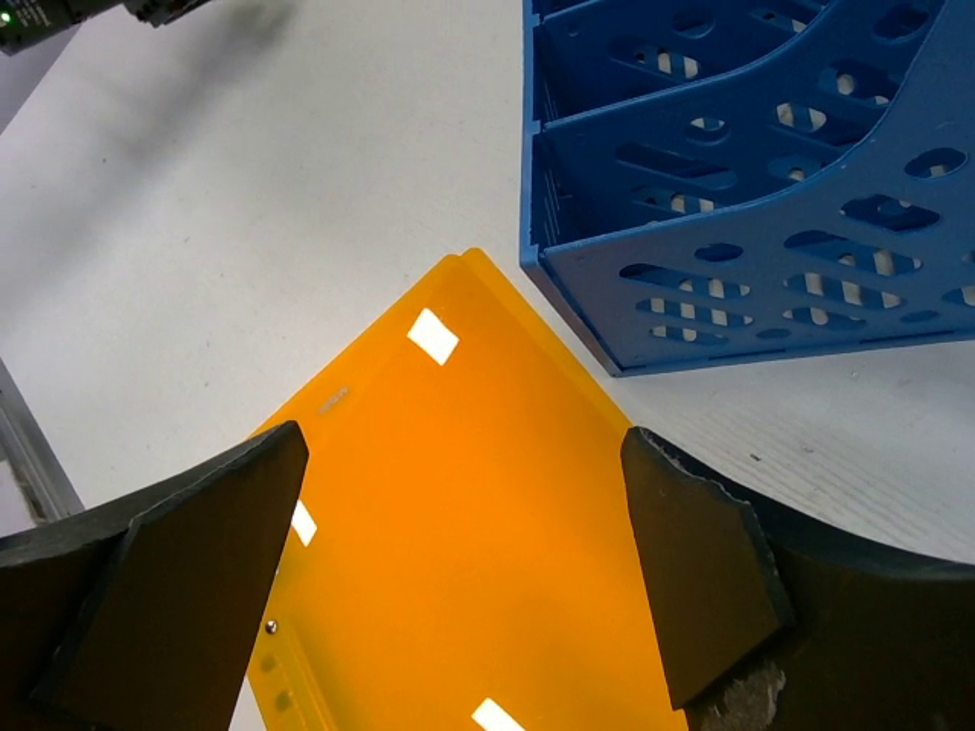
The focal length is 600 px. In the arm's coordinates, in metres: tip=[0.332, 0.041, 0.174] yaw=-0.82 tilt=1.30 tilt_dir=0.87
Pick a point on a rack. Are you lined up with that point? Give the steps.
Rack: pixel (762, 183)
Where the gripper would land if lowered vertically: (602, 524)
Offset right in the picture ≈ 0.089 m
Offset up in the picture ≈ 0.120 m
Picture right, in the arm's axes = (cos(yaw), sin(yaw)) = (cos(-0.82), sin(-0.82)) = (0.682, -0.731)
Picture up, in the arm's axes = (-sin(yaw), cos(yaw)) = (0.731, 0.682)
Move = offset right × picture right + offset up × picture up = 0.089 × (0.682, -0.731) + 0.120 × (0.731, 0.682) = (0.148, 0.017) m
Target = tip + move = (0.332, 0.041) + (0.148, 0.017) = (0.480, 0.058) m
Distance to move = √(0.148² + 0.017²) = 0.149 m
Lined up (within 0.02 m)? 0.149 ≥ 0.02, so no
